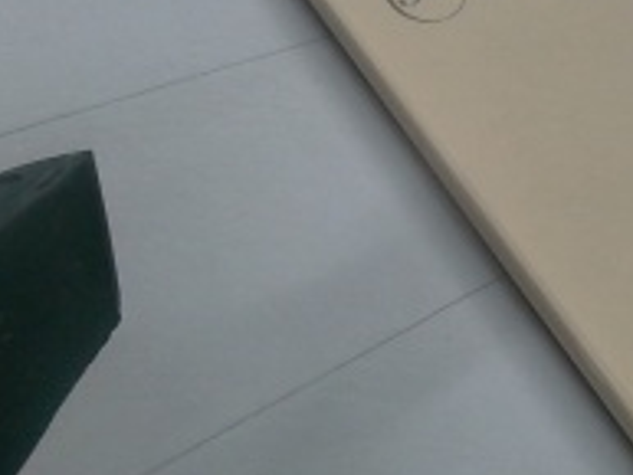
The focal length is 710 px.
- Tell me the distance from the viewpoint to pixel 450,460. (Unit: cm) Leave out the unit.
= 16
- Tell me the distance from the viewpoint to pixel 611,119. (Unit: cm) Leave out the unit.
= 22
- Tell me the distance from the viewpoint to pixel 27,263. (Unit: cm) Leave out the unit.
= 8
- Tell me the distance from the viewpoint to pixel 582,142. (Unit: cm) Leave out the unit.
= 22
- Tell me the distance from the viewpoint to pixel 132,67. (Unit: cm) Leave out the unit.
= 20
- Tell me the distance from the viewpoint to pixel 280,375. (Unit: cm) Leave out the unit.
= 17
